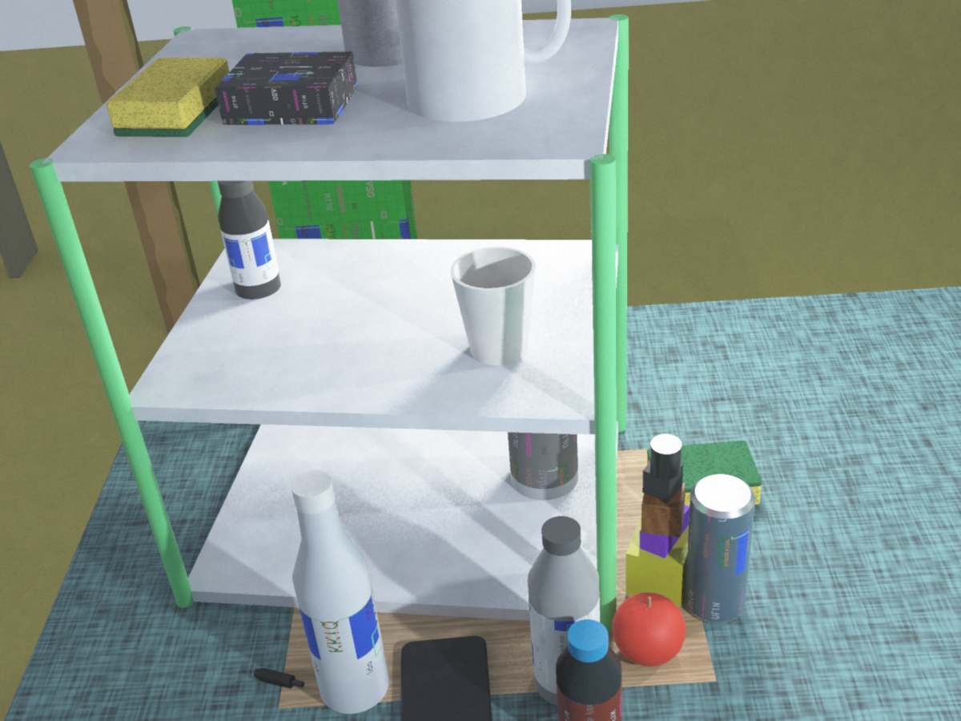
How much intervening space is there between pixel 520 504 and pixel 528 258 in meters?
0.300

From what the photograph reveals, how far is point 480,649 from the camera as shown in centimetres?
95.8

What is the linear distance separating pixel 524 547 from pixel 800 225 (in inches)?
102.63

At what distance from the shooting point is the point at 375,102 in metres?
0.829

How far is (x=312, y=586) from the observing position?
2.763ft

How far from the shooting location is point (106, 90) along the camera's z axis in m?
2.708

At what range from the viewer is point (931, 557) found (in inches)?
40.13

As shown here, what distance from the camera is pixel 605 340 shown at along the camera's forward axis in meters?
0.793

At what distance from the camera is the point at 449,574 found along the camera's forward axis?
3.361ft

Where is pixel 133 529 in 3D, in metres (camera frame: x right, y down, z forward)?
(-0.357, 0.173, 1.130)

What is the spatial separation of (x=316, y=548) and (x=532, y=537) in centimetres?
28.7

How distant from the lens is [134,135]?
31.78 inches

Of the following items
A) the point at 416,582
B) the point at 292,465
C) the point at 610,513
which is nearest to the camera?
the point at 610,513

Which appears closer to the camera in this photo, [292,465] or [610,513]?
[610,513]

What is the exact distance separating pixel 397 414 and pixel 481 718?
0.261 meters

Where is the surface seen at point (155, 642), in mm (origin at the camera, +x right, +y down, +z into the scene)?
(-297, 257, 1004)

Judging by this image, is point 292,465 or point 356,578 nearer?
point 356,578

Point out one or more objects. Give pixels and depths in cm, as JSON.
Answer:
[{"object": "sponge", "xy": [167, 98], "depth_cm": 79.3}]
